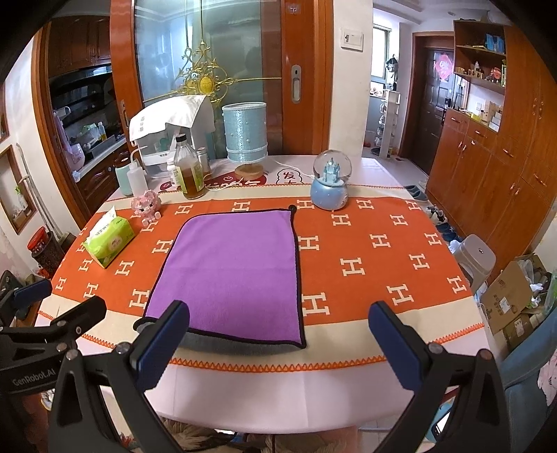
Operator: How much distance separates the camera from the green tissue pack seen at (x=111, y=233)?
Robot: about 16.3 in
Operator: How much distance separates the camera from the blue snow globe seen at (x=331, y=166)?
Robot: about 19.4 in
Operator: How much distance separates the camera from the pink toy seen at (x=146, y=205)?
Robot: about 19.8 in
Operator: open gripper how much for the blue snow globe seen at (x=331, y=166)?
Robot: about 3.3 in
